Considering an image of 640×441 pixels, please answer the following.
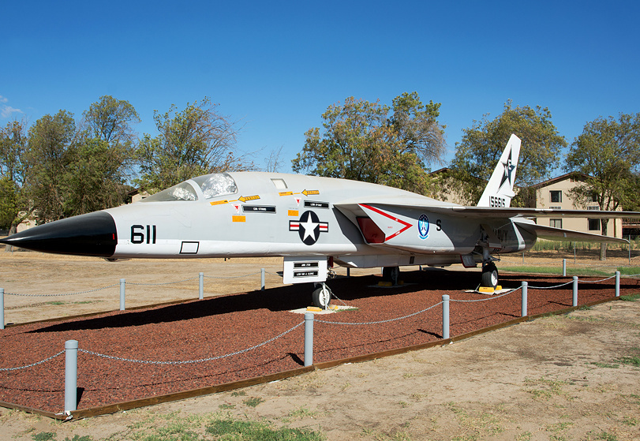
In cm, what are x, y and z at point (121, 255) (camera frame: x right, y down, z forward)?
(-298, 52, 696)

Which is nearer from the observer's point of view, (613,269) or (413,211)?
(413,211)

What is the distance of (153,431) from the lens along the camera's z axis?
14.2 feet

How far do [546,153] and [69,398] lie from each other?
103ft

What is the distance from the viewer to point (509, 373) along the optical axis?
610cm

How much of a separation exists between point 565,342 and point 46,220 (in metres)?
38.4

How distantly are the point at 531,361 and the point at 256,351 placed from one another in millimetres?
4099

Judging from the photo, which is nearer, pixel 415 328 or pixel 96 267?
pixel 415 328

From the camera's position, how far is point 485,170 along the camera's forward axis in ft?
105

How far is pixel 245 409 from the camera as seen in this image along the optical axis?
16.1ft

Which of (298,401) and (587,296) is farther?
(587,296)

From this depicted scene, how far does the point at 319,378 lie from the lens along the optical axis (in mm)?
5973

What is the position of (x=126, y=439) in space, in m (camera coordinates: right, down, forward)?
(-1.74, 1.98, 4.17)

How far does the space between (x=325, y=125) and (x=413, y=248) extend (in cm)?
2100

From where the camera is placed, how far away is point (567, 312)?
10.6m

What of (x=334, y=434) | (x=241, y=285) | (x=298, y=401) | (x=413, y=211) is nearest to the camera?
(x=334, y=434)

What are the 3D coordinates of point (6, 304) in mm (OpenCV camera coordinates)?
(-8341, 2234, 12422)

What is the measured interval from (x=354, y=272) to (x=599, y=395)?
643 inches

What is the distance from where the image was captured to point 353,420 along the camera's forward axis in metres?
4.56

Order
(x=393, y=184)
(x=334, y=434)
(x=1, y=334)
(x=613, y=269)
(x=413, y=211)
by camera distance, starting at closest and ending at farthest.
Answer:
(x=334, y=434) < (x=1, y=334) < (x=413, y=211) < (x=613, y=269) < (x=393, y=184)

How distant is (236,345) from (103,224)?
2728 millimetres

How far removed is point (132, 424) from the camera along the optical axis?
178 inches

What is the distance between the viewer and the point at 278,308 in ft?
34.9
